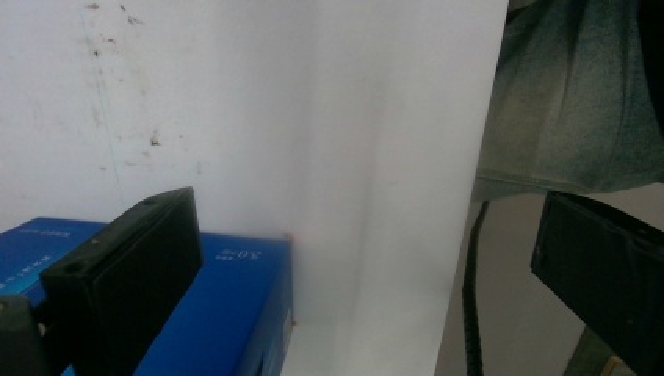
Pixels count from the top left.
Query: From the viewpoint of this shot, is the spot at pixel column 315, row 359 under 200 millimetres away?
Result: No
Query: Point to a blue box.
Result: column 227, row 306
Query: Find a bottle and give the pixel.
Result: No bottle in view
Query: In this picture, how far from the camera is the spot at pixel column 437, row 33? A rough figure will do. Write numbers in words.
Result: Two hundred twenty-eight millimetres
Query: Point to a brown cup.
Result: Brown cup not found
